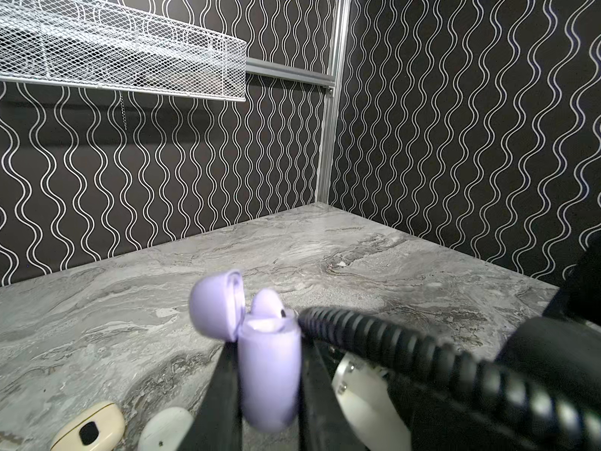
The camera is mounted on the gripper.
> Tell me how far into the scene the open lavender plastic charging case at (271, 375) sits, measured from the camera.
7.3 centimeters
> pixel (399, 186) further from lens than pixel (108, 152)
Yes
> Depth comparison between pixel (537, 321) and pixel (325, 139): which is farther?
Pixel (325, 139)
